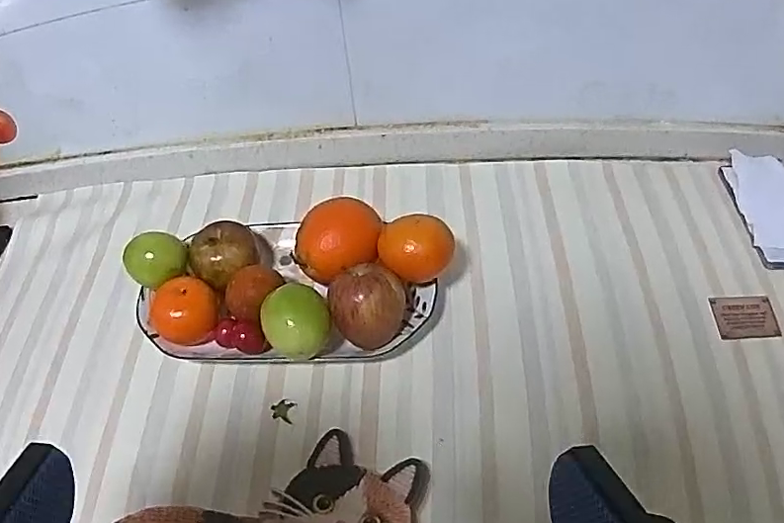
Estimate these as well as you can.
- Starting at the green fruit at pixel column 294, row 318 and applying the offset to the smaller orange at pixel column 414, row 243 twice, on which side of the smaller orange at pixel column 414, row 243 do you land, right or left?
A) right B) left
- A
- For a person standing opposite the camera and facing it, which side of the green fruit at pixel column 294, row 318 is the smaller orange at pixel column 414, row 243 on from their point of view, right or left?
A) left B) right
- A
